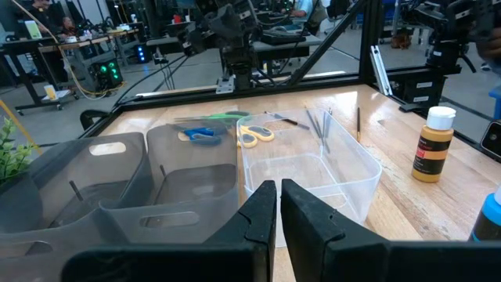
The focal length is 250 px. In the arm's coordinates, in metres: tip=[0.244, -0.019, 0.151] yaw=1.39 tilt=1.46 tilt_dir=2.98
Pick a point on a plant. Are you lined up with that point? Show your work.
Plant: pixel (14, 160)
Going straight down, the gripper lands: below the picture
Gap right in the picture ≈ -0.308 m
Gap up in the picture ≈ 0.171 m
Picture right, in the arm's axes = (cos(yaw), sin(yaw)) = (cos(1.39), sin(1.39)) = (0.180, 0.984)
Picture up, in the arm's axes = (-sin(yaw), cos(yaw)) = (-0.984, 0.180)
Move = gap right * picture right + gap up * picture up = -0.308 * (0.180, 0.984) + 0.171 * (-0.984, 0.180) = (-0.224, -0.272) m
Target = tip + move = (0.244, -0.019) + (-0.224, -0.272) = (0.020, -0.291) m
Length of the move = sqrt((-0.224)^2 + (-0.272)^2) = 0.352 m
Lined up (within 0.02 m)? 0.352 >= 0.02, so no
